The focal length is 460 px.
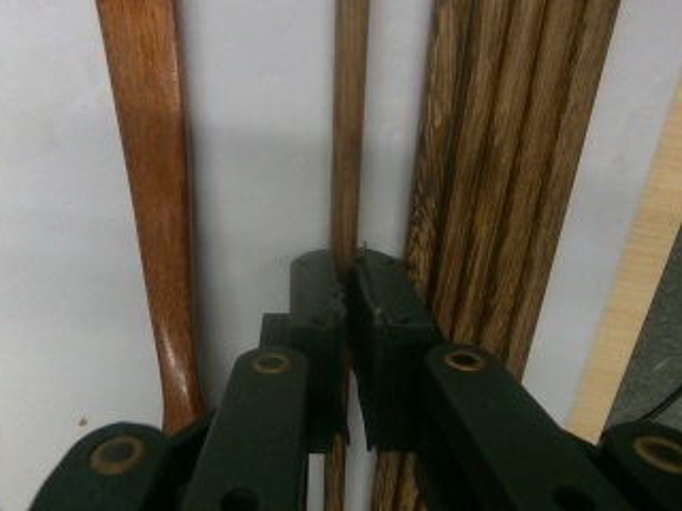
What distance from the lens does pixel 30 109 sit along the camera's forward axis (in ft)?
0.307

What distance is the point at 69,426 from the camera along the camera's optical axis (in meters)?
0.116

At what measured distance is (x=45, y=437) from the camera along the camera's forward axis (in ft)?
0.383

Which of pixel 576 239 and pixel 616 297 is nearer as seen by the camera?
pixel 576 239

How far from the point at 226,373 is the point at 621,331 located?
109mm

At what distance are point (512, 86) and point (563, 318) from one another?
2.28 inches

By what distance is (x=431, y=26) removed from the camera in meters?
0.094

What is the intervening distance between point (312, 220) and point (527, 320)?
0.055 m

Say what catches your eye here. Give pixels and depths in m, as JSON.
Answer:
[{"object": "single thin wooden chopstick", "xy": [346, 128], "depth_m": 0.099}, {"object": "brown spoon handle", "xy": [156, 192], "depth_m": 0.095}]

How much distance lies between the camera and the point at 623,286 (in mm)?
134

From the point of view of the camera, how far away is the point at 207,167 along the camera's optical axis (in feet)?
0.326

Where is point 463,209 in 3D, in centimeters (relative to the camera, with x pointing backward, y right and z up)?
(-10.3, 2.6, 1.0)

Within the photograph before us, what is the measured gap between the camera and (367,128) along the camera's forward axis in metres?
0.101

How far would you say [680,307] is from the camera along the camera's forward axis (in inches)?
32.70

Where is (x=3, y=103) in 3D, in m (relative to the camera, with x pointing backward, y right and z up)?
(-0.093, -0.072, 0.033)

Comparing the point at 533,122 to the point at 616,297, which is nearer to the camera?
the point at 533,122

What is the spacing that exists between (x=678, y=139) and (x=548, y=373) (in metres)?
0.069

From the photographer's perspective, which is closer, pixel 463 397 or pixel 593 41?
pixel 463 397
